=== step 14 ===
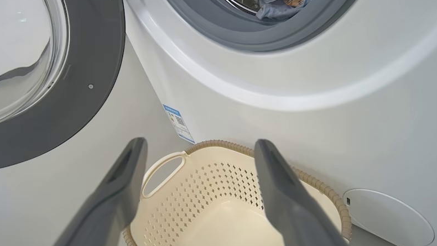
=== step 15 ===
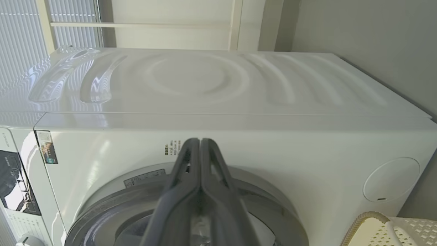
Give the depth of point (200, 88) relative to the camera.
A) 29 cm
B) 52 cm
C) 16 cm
B
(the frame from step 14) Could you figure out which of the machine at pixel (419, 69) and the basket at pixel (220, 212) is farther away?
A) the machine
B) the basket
B
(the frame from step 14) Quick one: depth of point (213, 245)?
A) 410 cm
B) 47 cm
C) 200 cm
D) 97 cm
B
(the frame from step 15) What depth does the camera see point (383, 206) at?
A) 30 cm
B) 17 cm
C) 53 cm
C
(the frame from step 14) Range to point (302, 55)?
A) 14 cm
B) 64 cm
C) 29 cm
C
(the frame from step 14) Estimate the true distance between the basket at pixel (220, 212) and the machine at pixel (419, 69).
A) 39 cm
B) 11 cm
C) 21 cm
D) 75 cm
A
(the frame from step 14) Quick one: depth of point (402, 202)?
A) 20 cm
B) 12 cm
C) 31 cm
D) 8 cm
C
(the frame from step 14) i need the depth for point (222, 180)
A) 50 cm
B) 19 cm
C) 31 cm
A
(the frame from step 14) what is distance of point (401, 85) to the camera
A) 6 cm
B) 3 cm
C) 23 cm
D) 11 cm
C
